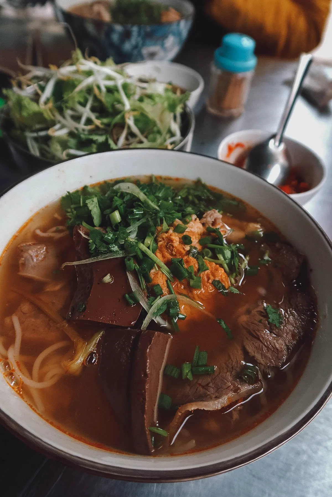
To grasp the spice shaker near <231, 75>, the gripper must open about 1.6 inches.
A ruler laid along the spice shaker near <231, 75> would read about 3.3 inches.
The scene depth at the white ceramic bowl near <297, 156> is 14.4 inches.
The maximum extent of the white ceramic bowl near <297, 156> is roughly 3.6 inches.
In this image, the depth of the metal spoon near <274, 146> is roughly 14.3 inches.
Seen from the camera, the spice shaker near <231, 75> lies at a depth of 16.6 inches.
